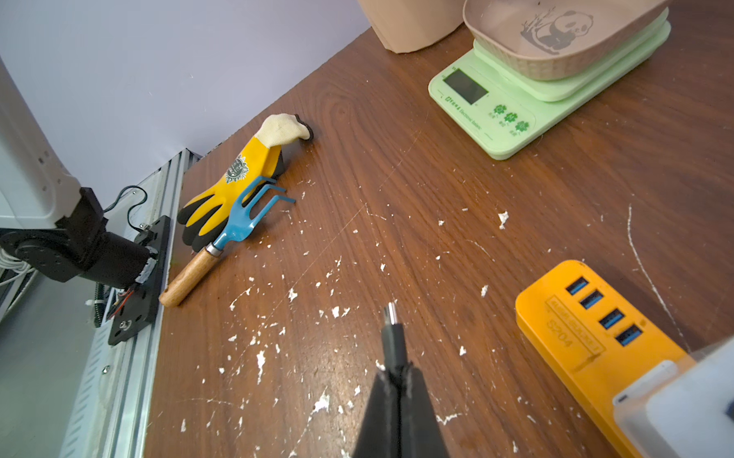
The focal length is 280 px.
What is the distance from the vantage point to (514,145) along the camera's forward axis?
23.6 centimetres

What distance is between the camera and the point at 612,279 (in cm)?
16.6

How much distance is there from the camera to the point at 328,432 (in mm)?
207

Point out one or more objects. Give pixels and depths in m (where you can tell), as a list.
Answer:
- orange power strip [581, 326]: 0.139 m
- electronic scale [494, 109]: 0.258 m
- black cable plug [392, 329]
- white adapter [708, 401]: 0.076 m

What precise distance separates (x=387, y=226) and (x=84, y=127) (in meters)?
0.693

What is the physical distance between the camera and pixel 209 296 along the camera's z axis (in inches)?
14.25

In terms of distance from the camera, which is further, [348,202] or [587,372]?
[348,202]

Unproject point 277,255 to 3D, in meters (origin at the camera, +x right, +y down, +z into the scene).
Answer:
(-0.104, 0.030, 0.337)

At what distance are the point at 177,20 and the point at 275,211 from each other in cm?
41.6

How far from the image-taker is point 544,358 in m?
0.158

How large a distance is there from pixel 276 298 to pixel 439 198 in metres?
0.197

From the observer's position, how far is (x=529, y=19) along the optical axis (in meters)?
0.270

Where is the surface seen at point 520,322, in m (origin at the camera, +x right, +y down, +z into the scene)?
(0.097, 0.055, 0.166)

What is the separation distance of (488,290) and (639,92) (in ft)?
0.693

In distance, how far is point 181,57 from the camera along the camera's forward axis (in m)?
0.564

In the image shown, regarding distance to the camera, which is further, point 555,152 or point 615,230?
point 555,152

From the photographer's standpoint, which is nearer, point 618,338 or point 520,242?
point 618,338

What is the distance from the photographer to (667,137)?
191 millimetres
